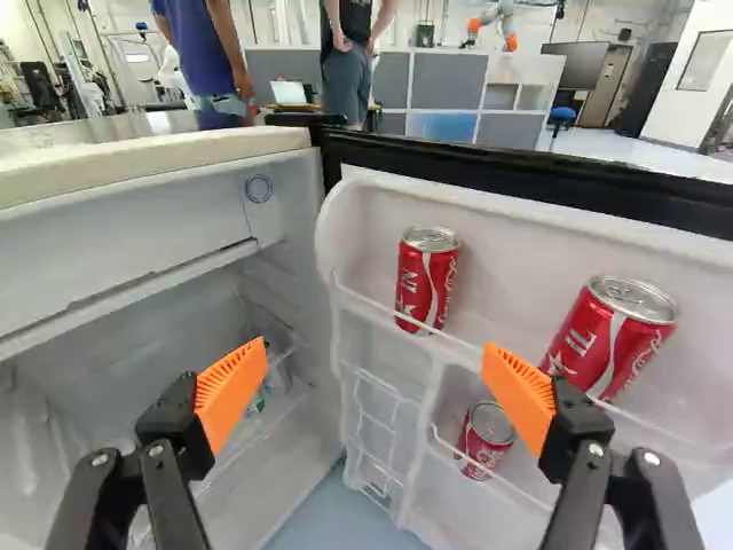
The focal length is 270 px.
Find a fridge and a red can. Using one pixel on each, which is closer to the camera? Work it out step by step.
Fridge: at (162, 251), depth ≈ 31.6 cm
Red can: at (428, 249), depth ≈ 23.9 cm
Comparison: 23.9 < 31.6
Closer to the camera: red can
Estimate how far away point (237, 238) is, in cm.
38.9
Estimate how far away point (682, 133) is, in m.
5.12
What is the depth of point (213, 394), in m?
0.13
